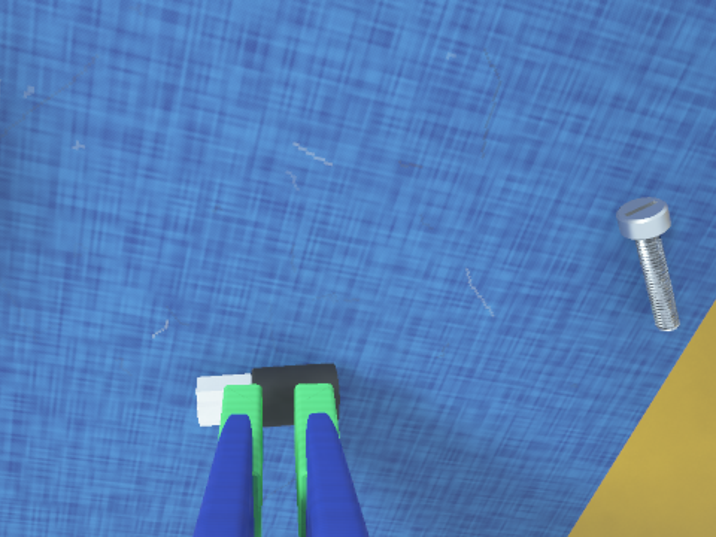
Please estimate how far the bolt lies ahead of the gripper tips along its pointing axis. Tell me briefly. Approx. 25 millimetres.
Align with the bolt: left or right? Tell me briefly. It's right for the bolt.
Where's the spot at column 569, row 32 relative to you, gripper frame, all three ways? Tell me briefly. 66 millimetres right, 84 millimetres up and 33 millimetres forward in the hand's frame.
